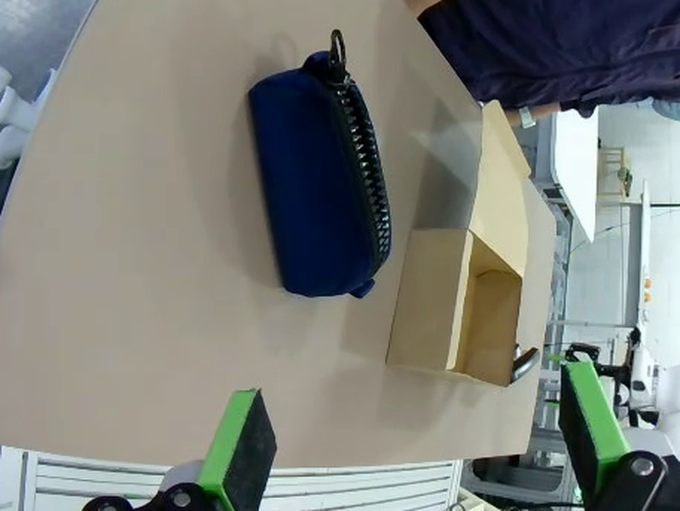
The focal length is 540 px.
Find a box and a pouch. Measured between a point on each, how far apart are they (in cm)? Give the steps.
Box: pixel (433, 303), depth ≈ 66.5 cm
Pouch: pixel (317, 183), depth ≈ 46.1 cm
Offset in the image plane ≈ 17.0 cm
Depth offset = 66.5 - 46.1 = 20.4 cm
Straight-line distance = √(offset in the image plane² + depth offset²) = √(17.0² + 20.4²) = 26.6 cm
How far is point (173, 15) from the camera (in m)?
0.38
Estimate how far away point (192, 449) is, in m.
0.41
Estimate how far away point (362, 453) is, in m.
0.62
